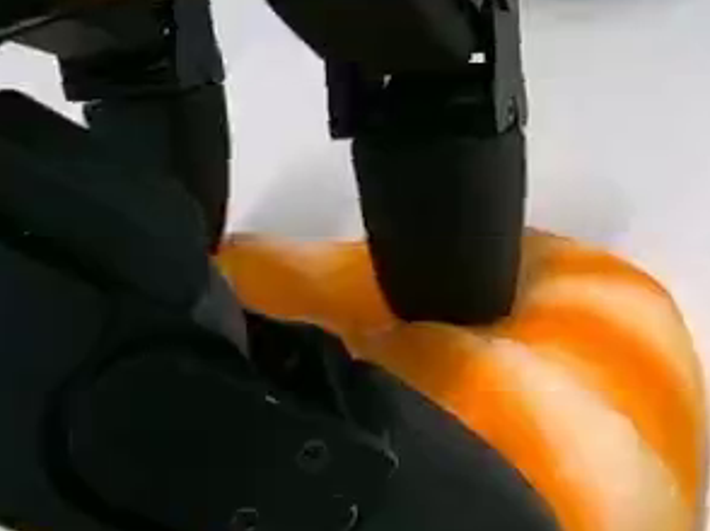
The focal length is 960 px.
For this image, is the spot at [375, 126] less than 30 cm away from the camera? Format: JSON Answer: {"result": true}
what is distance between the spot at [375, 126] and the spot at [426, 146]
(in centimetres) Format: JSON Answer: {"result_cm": 0.9}
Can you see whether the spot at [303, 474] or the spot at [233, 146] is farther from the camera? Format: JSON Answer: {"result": "spot at [233, 146]"}
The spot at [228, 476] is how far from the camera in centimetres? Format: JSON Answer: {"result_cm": 9.0}
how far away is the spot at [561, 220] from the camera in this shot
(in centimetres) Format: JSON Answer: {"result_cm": 20.0}
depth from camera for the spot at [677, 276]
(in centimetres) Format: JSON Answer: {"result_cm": 18.0}
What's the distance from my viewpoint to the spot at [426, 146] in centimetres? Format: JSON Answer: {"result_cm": 13.9}
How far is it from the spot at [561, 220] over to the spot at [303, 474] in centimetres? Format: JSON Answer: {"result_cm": 12.2}
